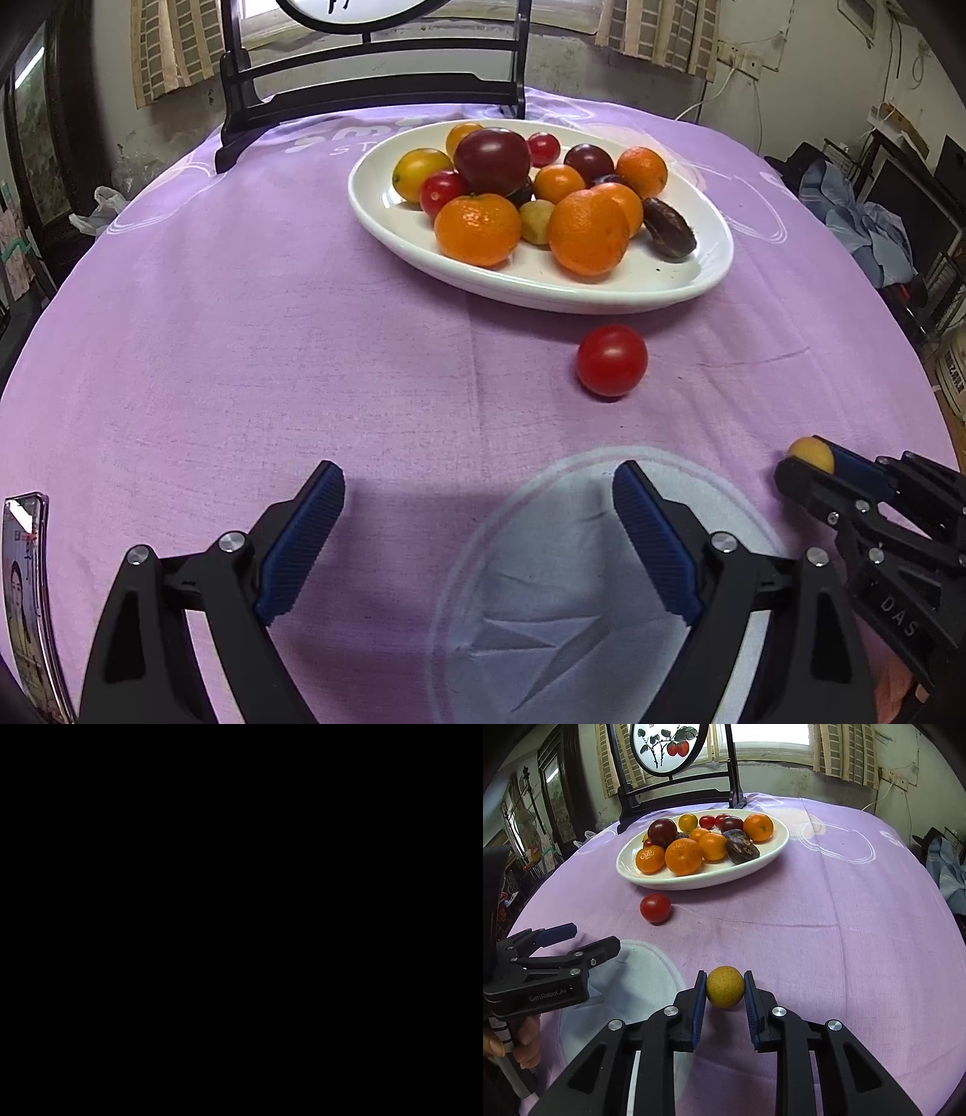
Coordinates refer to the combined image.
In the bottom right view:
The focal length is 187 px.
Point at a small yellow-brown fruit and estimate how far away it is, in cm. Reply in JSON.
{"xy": [724, 987], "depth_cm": 10.5}
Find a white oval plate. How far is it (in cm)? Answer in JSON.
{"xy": [764, 856], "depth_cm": 17.5}
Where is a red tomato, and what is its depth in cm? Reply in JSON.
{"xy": [655, 908], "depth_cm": 16.6}
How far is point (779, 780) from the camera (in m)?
0.73
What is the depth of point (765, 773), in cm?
71.5
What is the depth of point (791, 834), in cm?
27.4
